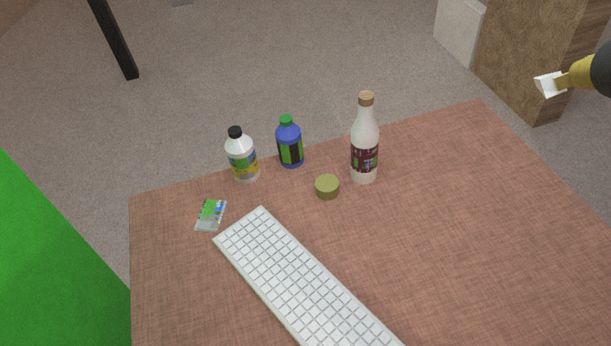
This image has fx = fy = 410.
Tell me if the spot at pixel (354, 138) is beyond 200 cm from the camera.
nope
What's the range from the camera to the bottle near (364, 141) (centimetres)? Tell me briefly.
Somewhere near 82.7 cm.
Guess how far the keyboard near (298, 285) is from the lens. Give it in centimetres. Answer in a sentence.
It's about 76.0 cm away.
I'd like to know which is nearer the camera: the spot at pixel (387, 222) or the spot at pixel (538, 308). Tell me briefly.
The spot at pixel (538, 308), by the look of it.
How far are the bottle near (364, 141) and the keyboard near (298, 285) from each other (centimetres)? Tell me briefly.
31.3 cm
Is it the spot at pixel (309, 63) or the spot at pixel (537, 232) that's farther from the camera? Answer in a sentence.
The spot at pixel (309, 63) is farther.
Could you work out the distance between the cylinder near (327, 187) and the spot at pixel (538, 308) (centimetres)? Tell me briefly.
About 45.3 cm, straight-line.
